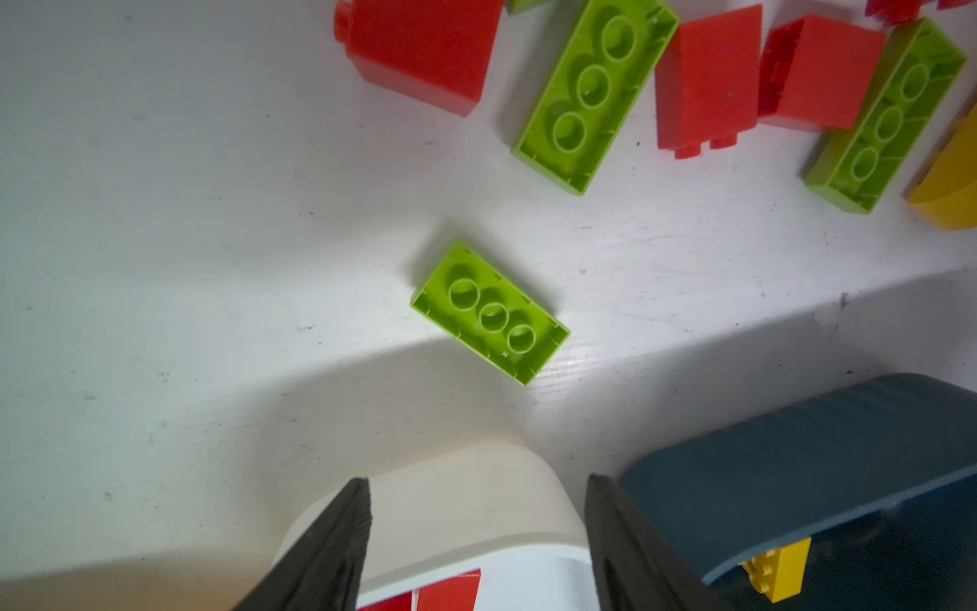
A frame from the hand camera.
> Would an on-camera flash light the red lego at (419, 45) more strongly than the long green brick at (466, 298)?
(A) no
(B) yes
B
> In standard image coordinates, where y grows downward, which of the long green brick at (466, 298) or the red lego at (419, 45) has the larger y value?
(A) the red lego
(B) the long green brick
B
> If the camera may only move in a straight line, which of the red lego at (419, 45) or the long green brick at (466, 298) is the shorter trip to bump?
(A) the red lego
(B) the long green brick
A
